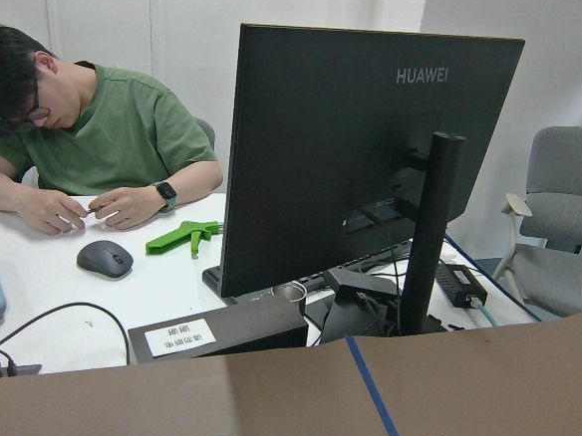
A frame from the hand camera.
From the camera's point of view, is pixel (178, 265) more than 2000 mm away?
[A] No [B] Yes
A
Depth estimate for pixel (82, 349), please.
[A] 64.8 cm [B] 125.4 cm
A
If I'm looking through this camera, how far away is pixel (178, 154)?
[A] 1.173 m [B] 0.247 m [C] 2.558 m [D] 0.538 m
A
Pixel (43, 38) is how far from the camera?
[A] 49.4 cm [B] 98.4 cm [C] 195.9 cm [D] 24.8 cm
C
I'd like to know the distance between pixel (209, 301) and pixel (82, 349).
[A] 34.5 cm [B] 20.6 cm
B
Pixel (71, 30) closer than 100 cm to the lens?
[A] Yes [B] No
B
